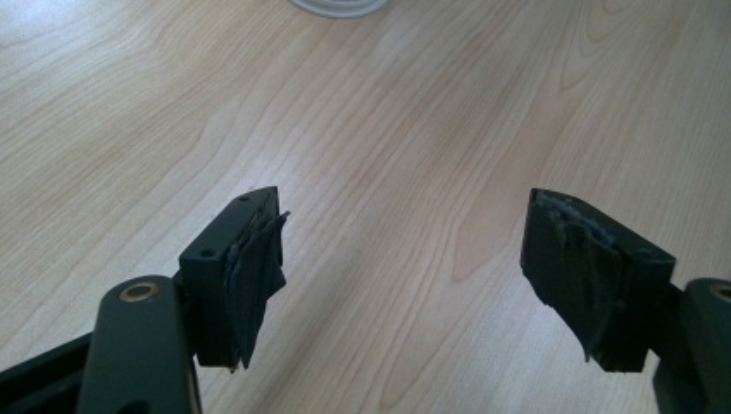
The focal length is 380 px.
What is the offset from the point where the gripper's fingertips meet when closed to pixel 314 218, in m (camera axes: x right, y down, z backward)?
(-0.032, 0.003, -0.049)

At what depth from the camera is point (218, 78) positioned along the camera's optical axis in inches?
6.93

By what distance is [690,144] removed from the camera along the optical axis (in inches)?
8.18

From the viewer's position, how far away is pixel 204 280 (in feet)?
0.224

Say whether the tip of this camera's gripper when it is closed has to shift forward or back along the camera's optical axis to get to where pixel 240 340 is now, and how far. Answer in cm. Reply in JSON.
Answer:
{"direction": "back", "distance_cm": 3.6}

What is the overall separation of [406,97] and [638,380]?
0.165 m

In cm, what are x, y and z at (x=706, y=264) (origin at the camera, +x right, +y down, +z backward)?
(16.9, 2.8, -18.4)

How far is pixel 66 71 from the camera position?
6.53 inches

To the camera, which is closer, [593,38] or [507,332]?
[507,332]

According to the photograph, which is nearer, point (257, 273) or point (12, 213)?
point (257, 273)

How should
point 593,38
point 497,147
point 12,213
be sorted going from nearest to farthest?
point 12,213 < point 497,147 < point 593,38

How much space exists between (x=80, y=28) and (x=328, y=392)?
0.197 meters

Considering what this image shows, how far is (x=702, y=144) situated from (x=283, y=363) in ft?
0.818

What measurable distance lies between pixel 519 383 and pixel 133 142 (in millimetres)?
191

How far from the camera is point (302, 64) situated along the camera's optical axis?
0.186 m

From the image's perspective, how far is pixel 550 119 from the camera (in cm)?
19.8

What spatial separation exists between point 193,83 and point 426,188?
0.119m

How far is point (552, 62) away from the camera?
0.694 feet

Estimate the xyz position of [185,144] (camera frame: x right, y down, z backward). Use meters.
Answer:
(-0.079, -0.028, -0.163)

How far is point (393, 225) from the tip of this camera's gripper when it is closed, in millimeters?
54

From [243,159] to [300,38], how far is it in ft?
0.239

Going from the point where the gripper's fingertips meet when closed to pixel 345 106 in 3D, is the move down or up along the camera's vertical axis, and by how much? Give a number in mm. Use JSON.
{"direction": "up", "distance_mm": 51}

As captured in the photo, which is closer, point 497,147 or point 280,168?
point 280,168

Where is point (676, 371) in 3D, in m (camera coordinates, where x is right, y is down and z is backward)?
(0.048, 0.025, -0.057)

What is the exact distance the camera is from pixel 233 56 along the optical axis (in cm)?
18.1

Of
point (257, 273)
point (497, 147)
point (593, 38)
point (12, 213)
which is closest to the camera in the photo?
point (257, 273)

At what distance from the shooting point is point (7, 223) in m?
0.142
